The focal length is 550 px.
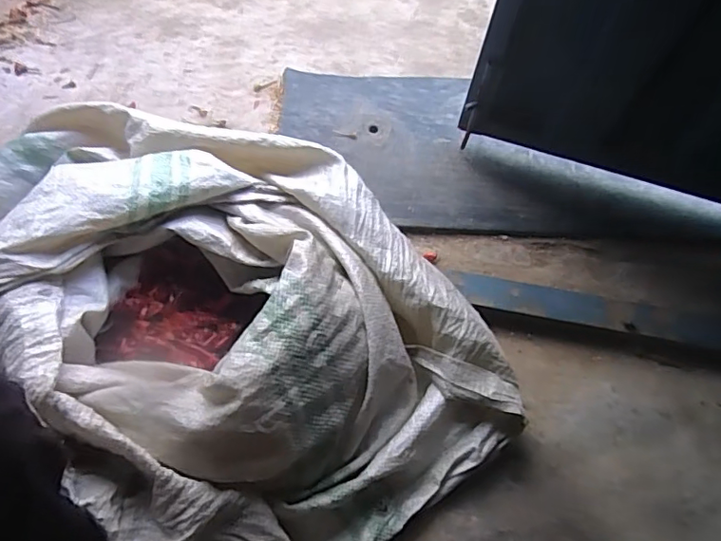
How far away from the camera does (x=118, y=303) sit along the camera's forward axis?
649 millimetres

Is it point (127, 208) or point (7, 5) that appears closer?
point (127, 208)

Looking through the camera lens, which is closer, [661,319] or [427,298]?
[427,298]

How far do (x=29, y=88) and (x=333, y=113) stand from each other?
52.6 centimetres

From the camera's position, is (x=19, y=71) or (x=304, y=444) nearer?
(x=304, y=444)

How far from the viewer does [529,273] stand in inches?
30.84

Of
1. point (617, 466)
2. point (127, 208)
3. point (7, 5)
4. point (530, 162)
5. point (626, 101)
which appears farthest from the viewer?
point (7, 5)

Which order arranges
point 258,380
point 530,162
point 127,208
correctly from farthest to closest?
1. point 530,162
2. point 127,208
3. point 258,380

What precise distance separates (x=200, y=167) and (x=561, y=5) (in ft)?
1.598

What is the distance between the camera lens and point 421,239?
0.802 metres

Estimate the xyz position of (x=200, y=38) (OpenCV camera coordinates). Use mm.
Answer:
(-296, -430, 974)

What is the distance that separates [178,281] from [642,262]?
0.646 m

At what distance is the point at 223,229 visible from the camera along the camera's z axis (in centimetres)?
65.0

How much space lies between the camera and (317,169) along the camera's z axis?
67.0 centimetres

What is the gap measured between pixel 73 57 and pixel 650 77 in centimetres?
93.1

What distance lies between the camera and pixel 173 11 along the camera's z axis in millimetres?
1007

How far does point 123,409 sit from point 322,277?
0.234m

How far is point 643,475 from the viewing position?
2.191ft

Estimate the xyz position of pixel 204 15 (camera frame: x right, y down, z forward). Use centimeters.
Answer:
(-29.7, -48.6, 100.1)

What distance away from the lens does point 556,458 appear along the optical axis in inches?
26.47

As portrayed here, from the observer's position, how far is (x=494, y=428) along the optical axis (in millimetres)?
641

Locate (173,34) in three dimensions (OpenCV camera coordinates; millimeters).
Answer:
(-349, -439, 977)

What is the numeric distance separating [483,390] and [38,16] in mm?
1048
